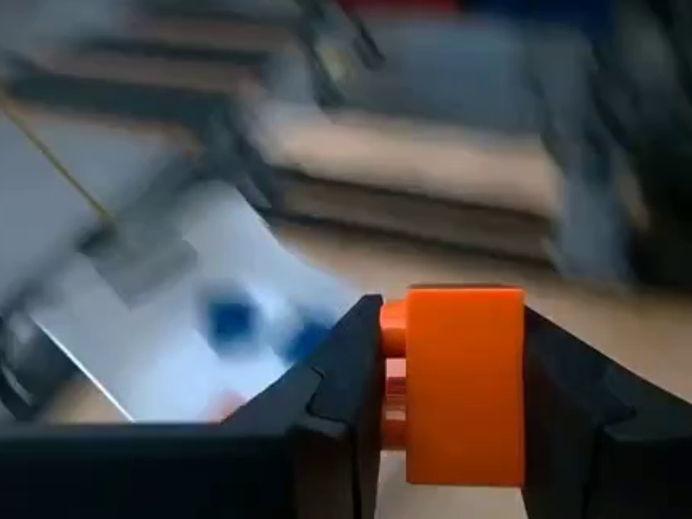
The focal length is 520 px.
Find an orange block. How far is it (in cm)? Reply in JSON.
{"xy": [467, 320], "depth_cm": 8.4}
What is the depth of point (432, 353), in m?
0.084
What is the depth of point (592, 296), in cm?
38.6
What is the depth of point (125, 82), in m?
2.341
